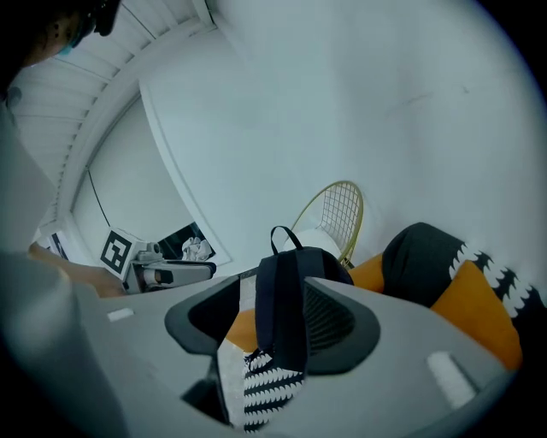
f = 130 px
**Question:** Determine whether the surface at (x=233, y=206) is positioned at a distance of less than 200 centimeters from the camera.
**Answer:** Yes

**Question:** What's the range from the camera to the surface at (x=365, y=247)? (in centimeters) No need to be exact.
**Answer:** Approximately 59 centimeters

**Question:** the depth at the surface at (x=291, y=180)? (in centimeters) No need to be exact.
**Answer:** Approximately 119 centimeters

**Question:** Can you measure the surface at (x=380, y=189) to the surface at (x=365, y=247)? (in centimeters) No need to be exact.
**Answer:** Approximately 34 centimeters

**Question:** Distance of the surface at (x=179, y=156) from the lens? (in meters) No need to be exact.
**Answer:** Approximately 1.07 meters

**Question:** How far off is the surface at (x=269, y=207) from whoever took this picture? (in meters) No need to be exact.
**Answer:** Approximately 1.27 meters

